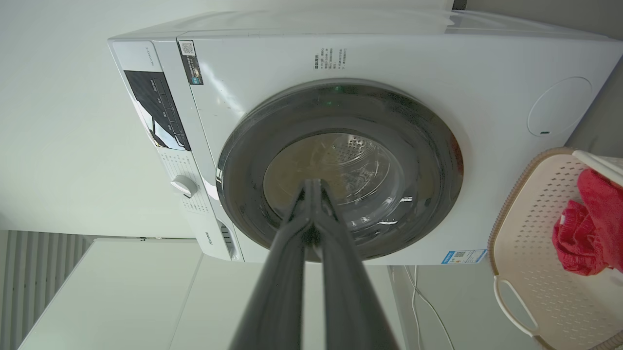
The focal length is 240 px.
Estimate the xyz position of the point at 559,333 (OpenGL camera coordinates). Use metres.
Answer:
(0.425, -0.273, -0.376)

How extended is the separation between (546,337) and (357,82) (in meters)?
0.525

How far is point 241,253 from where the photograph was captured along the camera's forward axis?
27.36 inches

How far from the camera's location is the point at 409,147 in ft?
1.393

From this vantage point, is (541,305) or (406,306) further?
(406,306)

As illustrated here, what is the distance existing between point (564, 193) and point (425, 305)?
94.3 centimetres

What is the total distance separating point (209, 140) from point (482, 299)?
92.2cm

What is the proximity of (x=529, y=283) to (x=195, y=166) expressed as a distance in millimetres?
724

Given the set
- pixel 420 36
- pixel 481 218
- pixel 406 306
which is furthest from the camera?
pixel 406 306

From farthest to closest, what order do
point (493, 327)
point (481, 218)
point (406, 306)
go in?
point (406, 306), point (493, 327), point (481, 218)

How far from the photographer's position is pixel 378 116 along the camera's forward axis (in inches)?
15.06

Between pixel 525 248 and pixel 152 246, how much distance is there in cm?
192.0

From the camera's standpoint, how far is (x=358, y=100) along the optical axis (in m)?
0.363

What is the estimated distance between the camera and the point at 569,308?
0.407 m

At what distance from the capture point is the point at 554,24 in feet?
1.619

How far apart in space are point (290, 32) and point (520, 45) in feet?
1.136

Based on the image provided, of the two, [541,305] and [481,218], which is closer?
[541,305]

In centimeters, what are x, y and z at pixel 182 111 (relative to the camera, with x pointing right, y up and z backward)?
(-22.9, 11.2, -43.3)

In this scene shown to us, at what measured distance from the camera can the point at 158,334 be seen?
4.423 feet

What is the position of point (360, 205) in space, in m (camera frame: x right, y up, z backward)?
(0.136, -0.086, -0.635)

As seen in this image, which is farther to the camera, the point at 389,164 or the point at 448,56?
the point at 389,164

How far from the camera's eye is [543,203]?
441 millimetres

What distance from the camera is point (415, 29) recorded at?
36.8cm
